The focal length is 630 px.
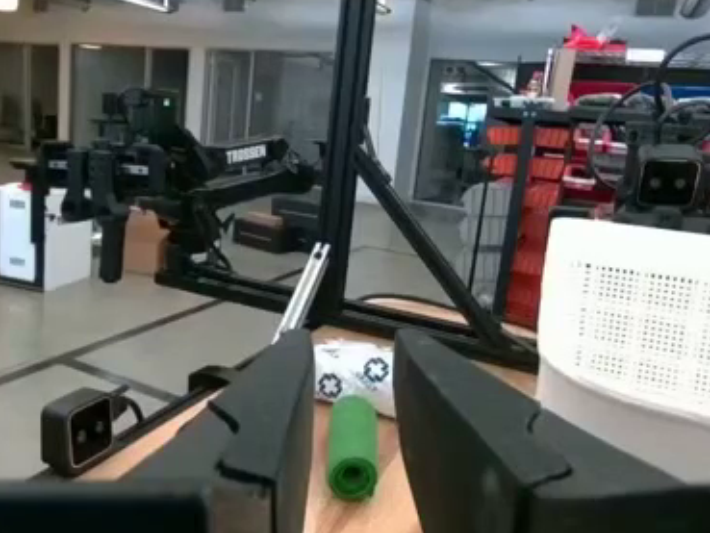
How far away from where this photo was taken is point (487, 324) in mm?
763

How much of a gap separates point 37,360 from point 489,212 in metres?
2.053

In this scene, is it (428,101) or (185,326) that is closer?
(185,326)

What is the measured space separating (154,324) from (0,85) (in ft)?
11.061

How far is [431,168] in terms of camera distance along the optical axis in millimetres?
5017

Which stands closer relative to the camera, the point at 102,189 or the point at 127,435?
the point at 127,435

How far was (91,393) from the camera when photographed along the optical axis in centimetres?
44.6

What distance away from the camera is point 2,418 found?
2142mm

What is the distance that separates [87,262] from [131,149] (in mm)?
3100

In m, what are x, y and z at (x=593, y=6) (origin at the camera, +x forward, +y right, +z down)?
(4.713, 1.749, -1.927)

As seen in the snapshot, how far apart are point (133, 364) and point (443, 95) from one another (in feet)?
10.845

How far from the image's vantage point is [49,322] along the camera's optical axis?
9.956 feet

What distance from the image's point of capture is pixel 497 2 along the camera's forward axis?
4763 mm

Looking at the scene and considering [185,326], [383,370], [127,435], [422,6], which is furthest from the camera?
[422,6]

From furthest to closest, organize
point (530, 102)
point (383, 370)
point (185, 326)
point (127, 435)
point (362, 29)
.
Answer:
point (185, 326) → point (530, 102) → point (362, 29) → point (383, 370) → point (127, 435)

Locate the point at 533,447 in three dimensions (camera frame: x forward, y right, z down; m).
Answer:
(0.067, 0.018, 0.019)

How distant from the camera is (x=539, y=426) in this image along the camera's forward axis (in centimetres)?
7.2

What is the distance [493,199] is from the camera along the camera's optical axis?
2649 millimetres

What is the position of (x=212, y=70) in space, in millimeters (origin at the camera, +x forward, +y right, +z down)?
(5021, -1192, -1637)

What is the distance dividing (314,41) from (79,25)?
202.3cm

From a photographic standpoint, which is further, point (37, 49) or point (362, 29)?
point (37, 49)

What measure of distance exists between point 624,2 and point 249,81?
288.9cm

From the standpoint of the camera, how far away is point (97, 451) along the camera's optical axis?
44.7 centimetres
